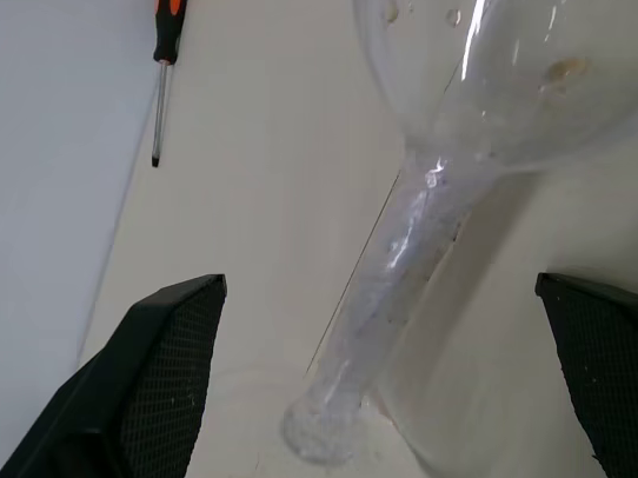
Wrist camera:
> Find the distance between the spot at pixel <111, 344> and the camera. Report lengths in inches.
2.7 inches
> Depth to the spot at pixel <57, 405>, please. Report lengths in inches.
2.3 inches
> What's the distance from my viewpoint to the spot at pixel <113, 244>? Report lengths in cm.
55.7 centimeters
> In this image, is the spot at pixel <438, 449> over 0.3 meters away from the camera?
No
